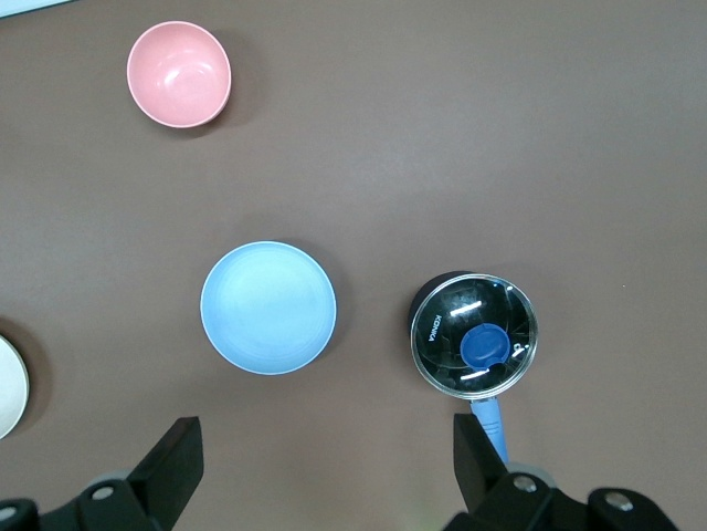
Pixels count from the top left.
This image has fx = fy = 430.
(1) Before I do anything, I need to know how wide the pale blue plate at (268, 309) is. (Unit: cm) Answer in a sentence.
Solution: The physical width of the pale blue plate at (268, 309) comes out to 19.2 cm.
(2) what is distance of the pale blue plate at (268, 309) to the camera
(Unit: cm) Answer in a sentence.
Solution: The range from the camera to the pale blue plate at (268, 309) is 62.1 cm.
